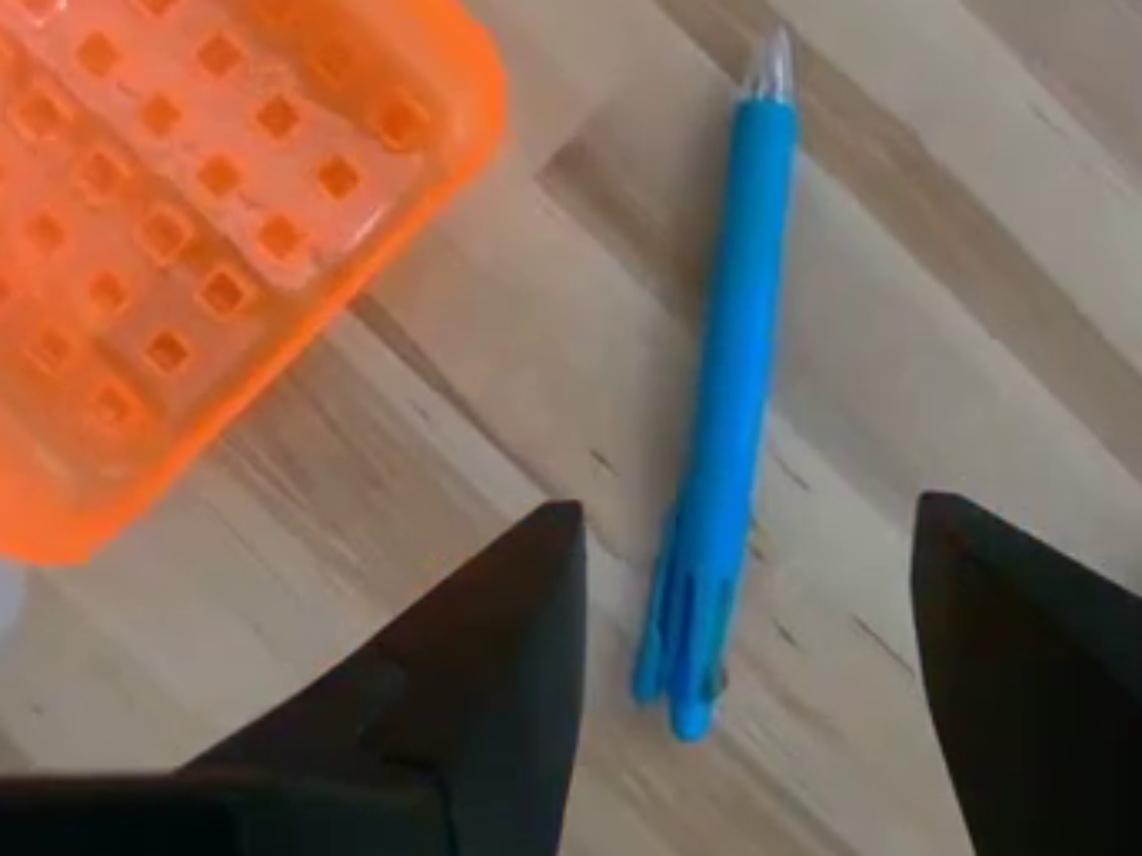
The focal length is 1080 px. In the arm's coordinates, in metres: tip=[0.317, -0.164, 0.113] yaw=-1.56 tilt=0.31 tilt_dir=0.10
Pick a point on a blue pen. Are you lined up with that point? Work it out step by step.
Blue pen: pixel (714, 384)
Where the gripper would land: (709, 422)
Gap right in the image ≈ 0.000 m
Gap up in the image ≈ 0.008 m
Image right, in the arm's axes = (cos(yaw), sin(yaw)) = (cos(-1.56), sin(-1.56)) = (0.011, -1.000)
Image up, in the arm's axes = (-sin(yaw), cos(yaw)) = (1.000, 0.011)
Move = gap right * image right + gap up * image up = 0.000 * (0.011, -1.000) + 0.008 * (1.000, 0.011) = (0.008, 0.000) m
Target = tip + move = (0.317, -0.164) + (0.008, 0.000) = (0.325, -0.164) m
Length of the move = sqrt(0.008^2 + 0.000^2) = 0.008 m
Lined up (within 0.02 m)? 0.008 < 0.02, so yes
